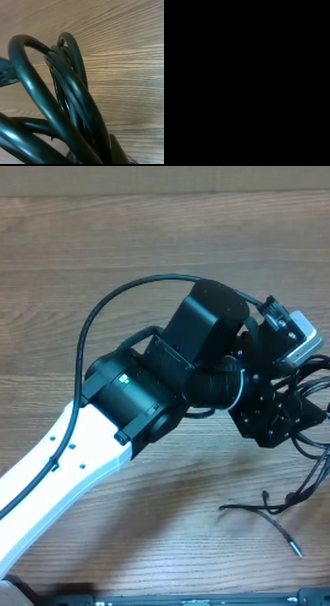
Do you think the point at <48, 81> or the point at <88, 71> is closer to the camera?
the point at <88, 71>
So how far away from us is the point at <143, 115> in this picture? I need it in cm.
about 31.8 centimetres
What depth would a depth sensor at the camera report for the point at <95, 93>? I need it in cm.
about 40.5 centimetres
How far does the camera sit from the point at <139, 40>? I need it in cm.
about 35.3 centimetres
Say which is nearer to the lens: the point at <19, 11> or the point at <111, 95>.
the point at <111, 95>
how far apart the point at <88, 71> and the point at <19, 11>
I need it in cm.
about 50.4 centimetres
